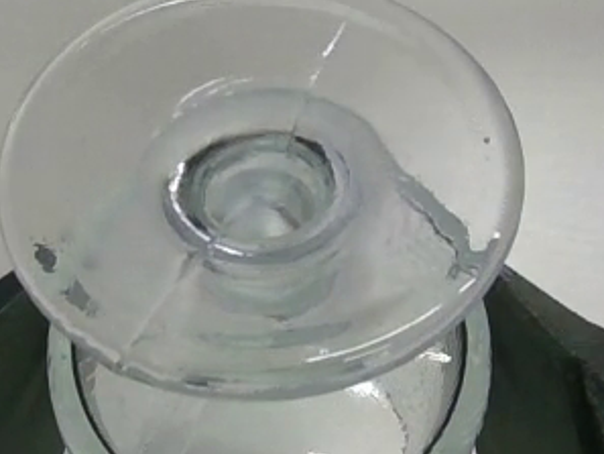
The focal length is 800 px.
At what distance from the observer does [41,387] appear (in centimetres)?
11.9

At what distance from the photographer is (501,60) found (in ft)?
1.079

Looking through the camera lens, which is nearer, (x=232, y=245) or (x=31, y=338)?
(x=232, y=245)

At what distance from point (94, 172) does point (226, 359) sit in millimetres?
25

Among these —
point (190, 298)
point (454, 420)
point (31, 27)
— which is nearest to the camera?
point (190, 298)

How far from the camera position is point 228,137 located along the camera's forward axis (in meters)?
0.090

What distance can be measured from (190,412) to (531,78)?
0.266 meters

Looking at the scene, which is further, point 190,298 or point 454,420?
point 454,420

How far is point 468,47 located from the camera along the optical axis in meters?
0.328

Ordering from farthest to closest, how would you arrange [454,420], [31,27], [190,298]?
[31,27], [454,420], [190,298]

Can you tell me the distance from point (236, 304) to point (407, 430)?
1.39 inches

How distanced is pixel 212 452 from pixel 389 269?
0.111 feet

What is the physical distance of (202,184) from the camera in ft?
0.290

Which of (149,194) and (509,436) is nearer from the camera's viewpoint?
(149,194)

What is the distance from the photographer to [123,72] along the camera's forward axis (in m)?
0.092

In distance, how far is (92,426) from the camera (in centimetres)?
10.3

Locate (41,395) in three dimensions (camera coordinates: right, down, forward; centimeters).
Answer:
(-3.9, 2.5, 11.9)

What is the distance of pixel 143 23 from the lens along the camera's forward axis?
3.72 inches

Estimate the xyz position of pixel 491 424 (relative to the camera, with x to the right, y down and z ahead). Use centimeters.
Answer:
(2.9, 3.0, 12.7)

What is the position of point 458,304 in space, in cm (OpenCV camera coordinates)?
(1.6, 0.8, 8.5)

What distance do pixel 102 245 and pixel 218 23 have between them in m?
0.031

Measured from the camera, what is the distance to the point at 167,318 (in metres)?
0.082
